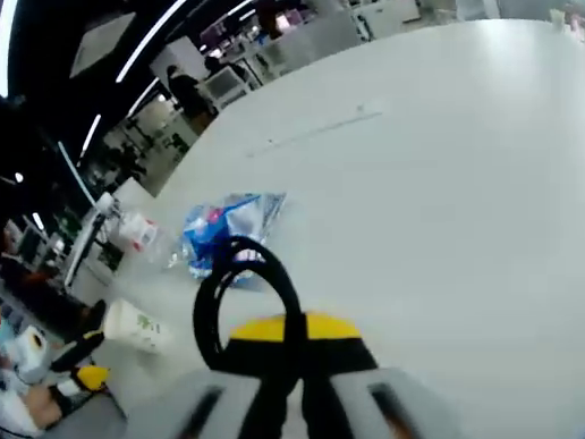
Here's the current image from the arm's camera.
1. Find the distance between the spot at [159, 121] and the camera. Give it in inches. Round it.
roughly 181 inches
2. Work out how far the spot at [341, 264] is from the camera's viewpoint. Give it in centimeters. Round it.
roughly 22 centimeters
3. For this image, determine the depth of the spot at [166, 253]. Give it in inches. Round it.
roughly 15 inches
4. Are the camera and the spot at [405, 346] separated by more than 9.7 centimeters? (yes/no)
yes
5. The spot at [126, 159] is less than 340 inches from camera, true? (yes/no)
yes
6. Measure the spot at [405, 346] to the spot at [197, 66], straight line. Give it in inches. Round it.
roughly 245 inches
